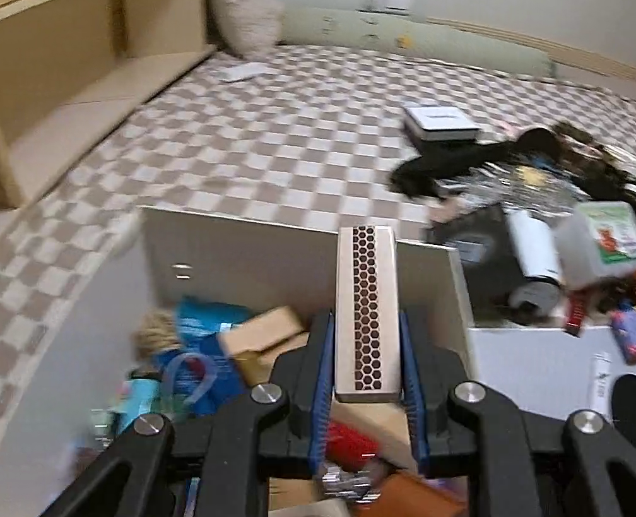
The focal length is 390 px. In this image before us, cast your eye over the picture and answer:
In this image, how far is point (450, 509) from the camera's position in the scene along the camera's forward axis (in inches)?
6.39

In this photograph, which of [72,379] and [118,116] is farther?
[118,116]

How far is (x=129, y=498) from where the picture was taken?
51mm

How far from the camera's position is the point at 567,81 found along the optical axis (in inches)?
35.66

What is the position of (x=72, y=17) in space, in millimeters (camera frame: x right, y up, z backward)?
(-603, 534, -646)

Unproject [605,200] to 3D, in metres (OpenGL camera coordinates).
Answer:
(0.408, 0.075, -0.439)

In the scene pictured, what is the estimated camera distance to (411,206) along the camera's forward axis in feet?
1.73

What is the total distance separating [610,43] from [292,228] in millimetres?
1429

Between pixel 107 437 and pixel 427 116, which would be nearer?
pixel 107 437

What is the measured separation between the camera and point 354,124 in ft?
2.26

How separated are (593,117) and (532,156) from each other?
480 millimetres

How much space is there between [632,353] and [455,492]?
0.900 feet

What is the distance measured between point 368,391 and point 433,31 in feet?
3.93

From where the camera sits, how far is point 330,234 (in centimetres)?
29.2

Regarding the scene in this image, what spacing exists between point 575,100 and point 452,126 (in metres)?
0.60

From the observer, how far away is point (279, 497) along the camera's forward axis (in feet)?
0.62

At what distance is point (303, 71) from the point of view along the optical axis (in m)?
0.88

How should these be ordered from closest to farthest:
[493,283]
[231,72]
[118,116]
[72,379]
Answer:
[72,379]
[493,283]
[118,116]
[231,72]

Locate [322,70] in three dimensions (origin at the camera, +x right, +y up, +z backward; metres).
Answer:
(0.003, 0.466, -0.887)

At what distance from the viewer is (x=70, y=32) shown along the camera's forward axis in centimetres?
65.7

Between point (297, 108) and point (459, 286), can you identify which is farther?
point (297, 108)

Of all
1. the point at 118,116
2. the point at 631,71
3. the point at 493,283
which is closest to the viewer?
the point at 493,283

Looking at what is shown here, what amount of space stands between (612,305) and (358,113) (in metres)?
0.57
